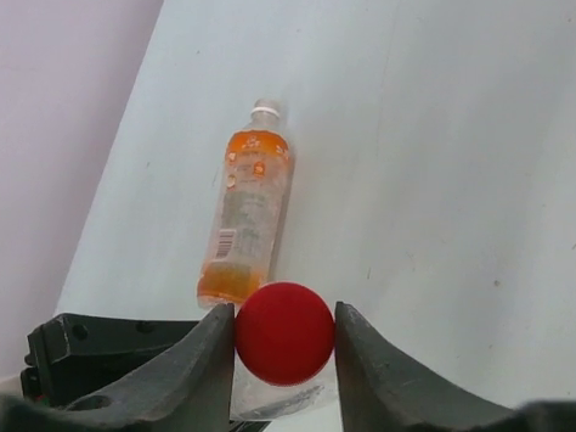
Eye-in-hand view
Moving straight along its axis, the tool tip reaches the level of the bottle located at column 257, row 161 after 27.8 centimetres.
For the fingers to line up with the bottle located at column 257, row 161, the hand should shift 2.9 centimetres left.
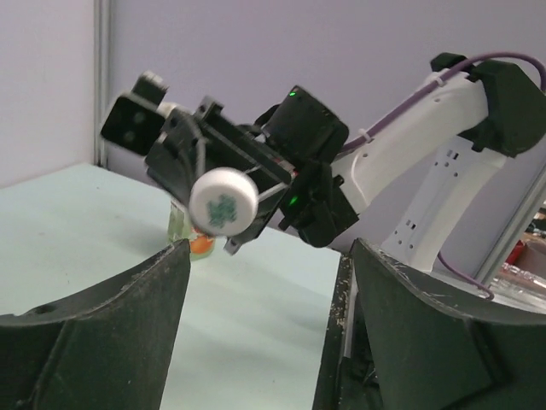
Moving straight along its axis, the tool tip reaches the level of the white cap located at column 223, row 207 after 1.6 centimetres.
For the fingers to line up with the white cap located at column 223, row 207, the hand should shift 2.2 centimetres left.
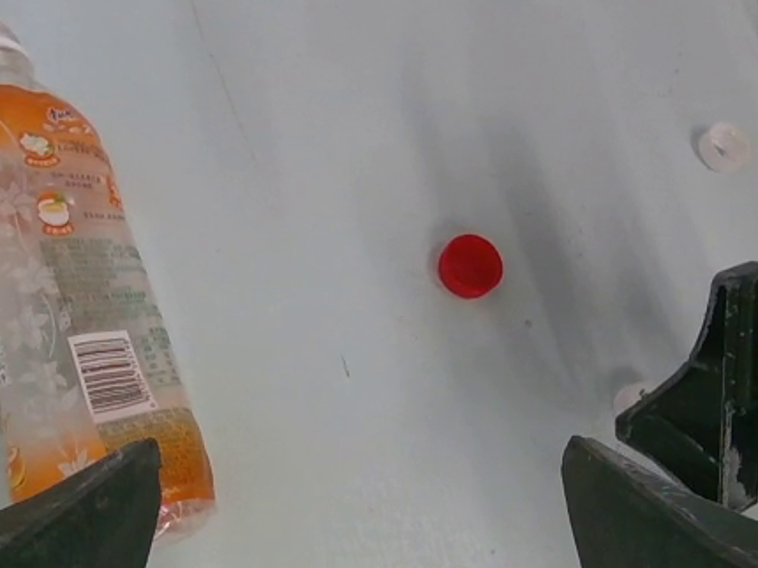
Moving straight along its axis, the tool tip reaches the level of the white bottle cap located at column 721, row 147 after 31.6 centimetres.
For the fingers to line up with the white bottle cap located at column 721, row 147, the hand should shift 23.2 centimetres right.
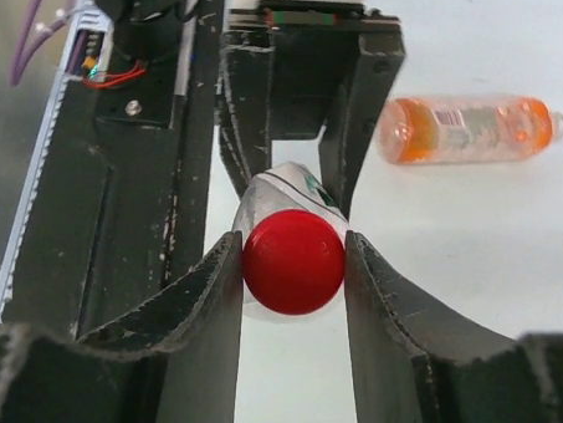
Moving straight along its axis, the tool tip reaches the level of the bottle located at column 469, row 128 after 26.8 centimetres.
For the fingers to line up with the bottle located at column 469, row 128, the hand should shift 17.0 centimetres right.
